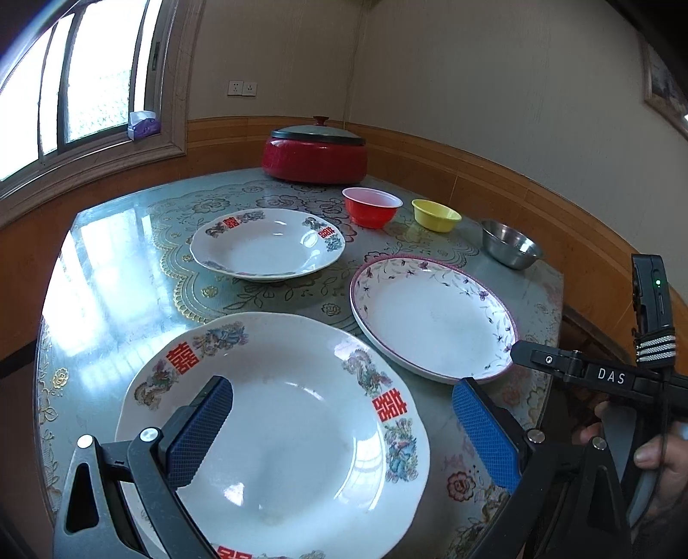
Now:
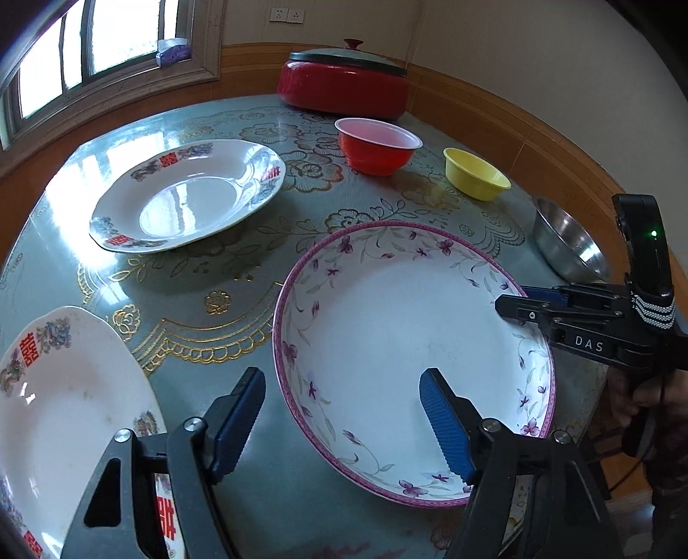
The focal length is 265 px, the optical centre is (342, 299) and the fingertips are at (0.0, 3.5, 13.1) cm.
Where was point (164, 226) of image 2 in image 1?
[262, 268]
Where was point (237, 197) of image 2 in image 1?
[307, 248]
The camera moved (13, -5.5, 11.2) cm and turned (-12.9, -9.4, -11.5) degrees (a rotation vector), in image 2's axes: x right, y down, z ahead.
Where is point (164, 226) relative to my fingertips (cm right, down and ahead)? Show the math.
Match in image 1: (262, 268)
Lens distortion: too large to triangulate
Estimated depth ≈ 19.9 cm
Right of the camera ≈ -16.7 cm
Down from the camera ≈ -6.8 cm
From the fingertips = (right, down, depth) - fingertips = (-16.7, -6.8, 19.9) - (0.0, 3.5, 13.1) = (-16.7, -10.3, 6.8) cm
Would closing now pinch that exact spot? no
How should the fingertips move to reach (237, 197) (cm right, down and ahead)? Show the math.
Match in image 1: (307, 248)
Lens distortion: too large to triangulate
Estimated depth ≈ 23.0 cm
Right of the camera ≈ -10.3 cm
Down from the camera ≈ -10.0 cm
From the fingertips = (right, down, depth) - fingertips = (-10.3, -10.0, 23.0) - (0.0, 3.5, 13.1) = (-10.3, -13.5, 9.9) cm
Would closing now pinch that exact spot? no
